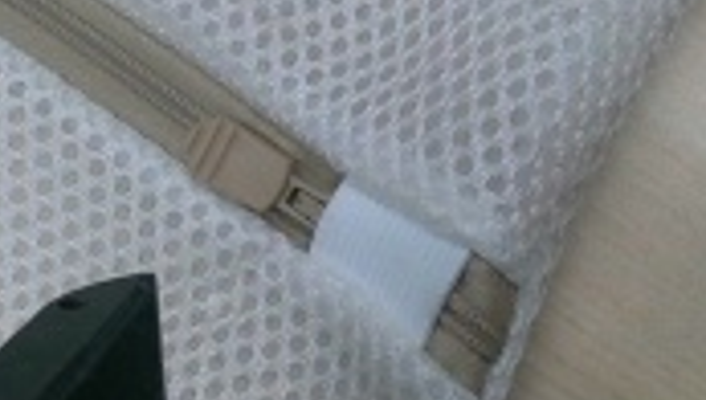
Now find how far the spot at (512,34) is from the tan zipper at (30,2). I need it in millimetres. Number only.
77

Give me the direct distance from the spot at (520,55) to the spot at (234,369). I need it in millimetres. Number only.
56

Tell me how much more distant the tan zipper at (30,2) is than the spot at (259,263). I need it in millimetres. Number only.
23

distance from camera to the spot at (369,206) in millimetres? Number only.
119

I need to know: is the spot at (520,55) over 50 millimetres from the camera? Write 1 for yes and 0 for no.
1

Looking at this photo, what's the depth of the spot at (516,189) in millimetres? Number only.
115

